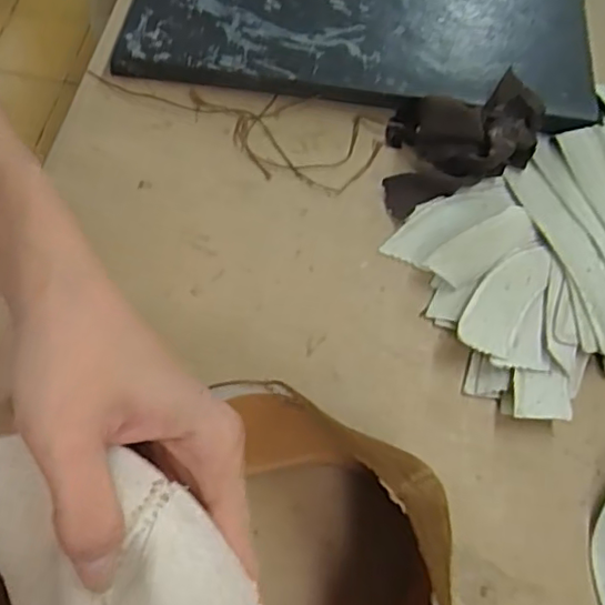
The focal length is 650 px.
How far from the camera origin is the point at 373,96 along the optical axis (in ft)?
1.37

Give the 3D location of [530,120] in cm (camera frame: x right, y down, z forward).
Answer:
(13.2, -10.9, 40.2)

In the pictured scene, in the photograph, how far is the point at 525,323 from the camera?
37.1cm

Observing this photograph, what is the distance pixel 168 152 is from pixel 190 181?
0.03m

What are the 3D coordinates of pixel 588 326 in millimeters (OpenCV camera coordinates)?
(147, 11, 372)

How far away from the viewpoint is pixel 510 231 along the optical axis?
15.24 inches

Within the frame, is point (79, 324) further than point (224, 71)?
No

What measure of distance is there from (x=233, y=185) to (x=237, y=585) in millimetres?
255

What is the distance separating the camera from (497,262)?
381 mm

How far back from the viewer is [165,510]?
0.20 meters

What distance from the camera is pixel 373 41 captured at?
0.43 meters

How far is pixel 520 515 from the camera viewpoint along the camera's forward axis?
13.52 inches

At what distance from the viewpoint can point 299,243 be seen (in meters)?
0.39

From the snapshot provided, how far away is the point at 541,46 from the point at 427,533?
0.33 m

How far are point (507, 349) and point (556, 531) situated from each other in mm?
88

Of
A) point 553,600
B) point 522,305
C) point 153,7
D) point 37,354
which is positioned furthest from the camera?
point 153,7

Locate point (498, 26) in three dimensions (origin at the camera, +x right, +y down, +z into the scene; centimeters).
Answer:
(13.1, -18.9, 45.2)

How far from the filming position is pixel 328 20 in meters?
0.43

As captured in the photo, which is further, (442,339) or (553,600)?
(442,339)

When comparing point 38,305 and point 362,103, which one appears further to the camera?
point 362,103

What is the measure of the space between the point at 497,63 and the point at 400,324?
19.0cm

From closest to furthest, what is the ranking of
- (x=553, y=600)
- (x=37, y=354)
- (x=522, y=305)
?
(x=37, y=354) < (x=553, y=600) < (x=522, y=305)

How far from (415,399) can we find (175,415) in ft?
0.60
